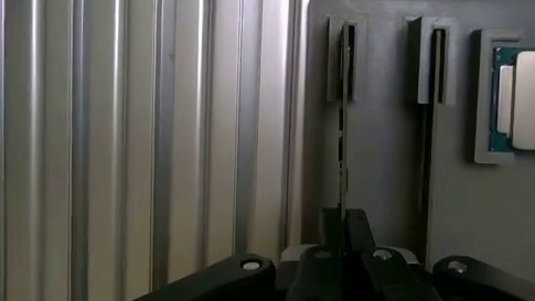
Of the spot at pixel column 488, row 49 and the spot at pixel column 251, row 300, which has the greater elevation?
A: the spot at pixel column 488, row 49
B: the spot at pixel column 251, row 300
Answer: B
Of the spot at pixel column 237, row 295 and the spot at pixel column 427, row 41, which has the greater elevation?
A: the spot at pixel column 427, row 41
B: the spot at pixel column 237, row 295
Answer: B
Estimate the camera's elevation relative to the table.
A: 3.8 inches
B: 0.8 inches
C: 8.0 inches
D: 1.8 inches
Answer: C
